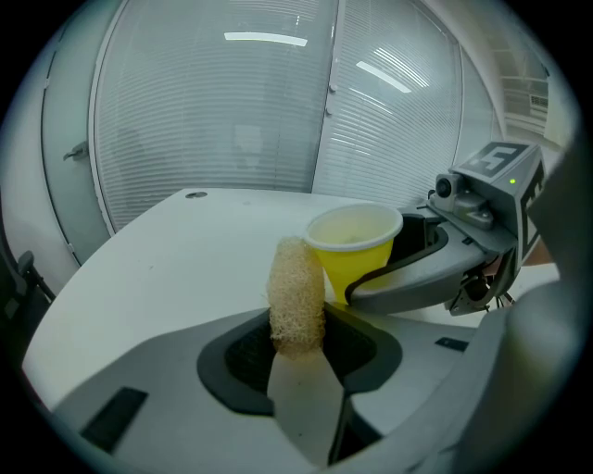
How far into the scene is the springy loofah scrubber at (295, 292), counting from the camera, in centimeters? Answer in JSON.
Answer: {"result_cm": 8.9}
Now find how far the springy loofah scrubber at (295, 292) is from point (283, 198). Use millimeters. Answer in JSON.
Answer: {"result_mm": 361}
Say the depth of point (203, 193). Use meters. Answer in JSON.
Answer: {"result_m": 0.378}
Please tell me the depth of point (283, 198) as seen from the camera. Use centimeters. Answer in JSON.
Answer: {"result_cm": 41.7}
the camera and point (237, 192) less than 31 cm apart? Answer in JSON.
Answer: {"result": false}
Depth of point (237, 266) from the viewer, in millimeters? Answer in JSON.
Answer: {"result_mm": 161}
